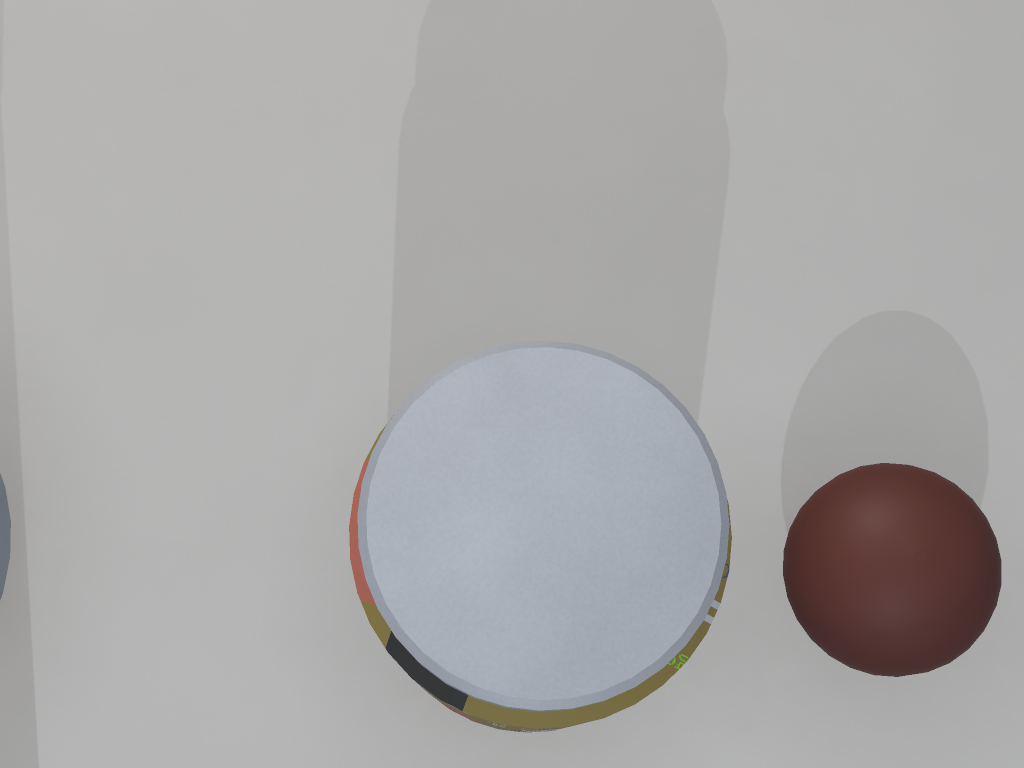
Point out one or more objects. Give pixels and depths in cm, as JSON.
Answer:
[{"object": "jar", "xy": [540, 536], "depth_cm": 30.8}]

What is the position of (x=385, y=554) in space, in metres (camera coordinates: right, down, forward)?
(-0.026, 0.035, 0.307)

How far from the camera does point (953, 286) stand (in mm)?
448

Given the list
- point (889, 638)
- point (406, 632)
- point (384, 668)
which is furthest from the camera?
point (384, 668)

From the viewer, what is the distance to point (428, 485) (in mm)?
310

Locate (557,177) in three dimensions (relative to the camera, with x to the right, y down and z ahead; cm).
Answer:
(1.4, -6.3, 45.4)

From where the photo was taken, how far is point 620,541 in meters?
0.308

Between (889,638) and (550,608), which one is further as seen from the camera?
(889,638)

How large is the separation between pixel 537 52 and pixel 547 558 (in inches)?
8.26

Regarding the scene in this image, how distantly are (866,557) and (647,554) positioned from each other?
9.1 centimetres

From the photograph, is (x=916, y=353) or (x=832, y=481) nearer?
(x=832, y=481)

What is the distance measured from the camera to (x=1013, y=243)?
45.2 cm

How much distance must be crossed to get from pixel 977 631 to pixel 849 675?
0.048 m

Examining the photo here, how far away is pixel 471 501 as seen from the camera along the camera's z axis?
31.0cm

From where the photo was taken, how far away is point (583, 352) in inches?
12.51

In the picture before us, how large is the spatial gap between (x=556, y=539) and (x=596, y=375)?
3.6 centimetres

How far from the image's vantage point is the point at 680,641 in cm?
30.4

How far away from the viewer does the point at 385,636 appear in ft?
1.054
